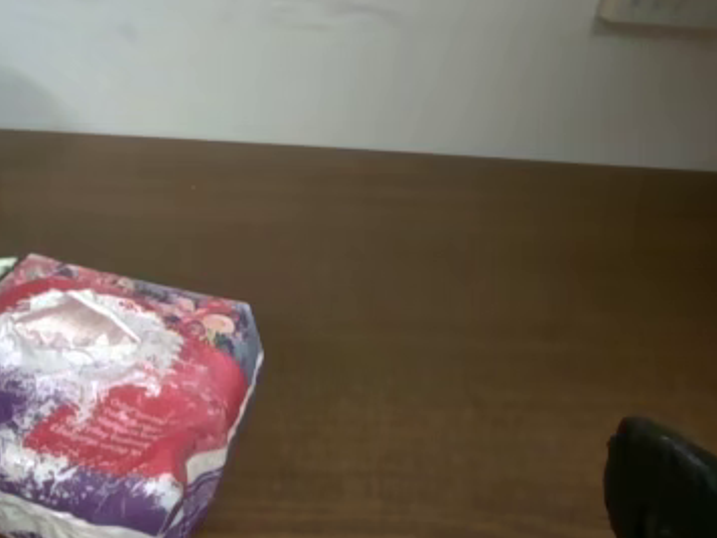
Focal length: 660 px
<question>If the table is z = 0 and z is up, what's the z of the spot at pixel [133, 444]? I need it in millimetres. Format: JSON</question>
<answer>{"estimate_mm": 57}</answer>
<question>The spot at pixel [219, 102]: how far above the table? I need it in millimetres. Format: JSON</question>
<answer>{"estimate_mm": 40}</answer>
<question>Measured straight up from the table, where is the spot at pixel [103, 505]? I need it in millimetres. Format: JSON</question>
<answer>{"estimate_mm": 48}</answer>
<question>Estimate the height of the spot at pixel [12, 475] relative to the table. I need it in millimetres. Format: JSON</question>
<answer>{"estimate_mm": 49}</answer>
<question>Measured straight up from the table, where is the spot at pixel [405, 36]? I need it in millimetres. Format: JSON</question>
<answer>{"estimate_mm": 114}</answer>
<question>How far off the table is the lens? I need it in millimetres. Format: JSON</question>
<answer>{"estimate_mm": 248}</answer>
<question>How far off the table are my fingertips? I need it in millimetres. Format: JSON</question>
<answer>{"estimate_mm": 172}</answer>
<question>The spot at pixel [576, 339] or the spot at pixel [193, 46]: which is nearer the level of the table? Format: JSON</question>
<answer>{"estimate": "spot at pixel [576, 339]"}</answer>
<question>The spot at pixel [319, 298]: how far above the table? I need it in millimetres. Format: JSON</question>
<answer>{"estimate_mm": 0}</answer>
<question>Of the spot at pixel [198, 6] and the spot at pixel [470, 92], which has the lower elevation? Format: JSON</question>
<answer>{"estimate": "spot at pixel [470, 92]"}</answer>
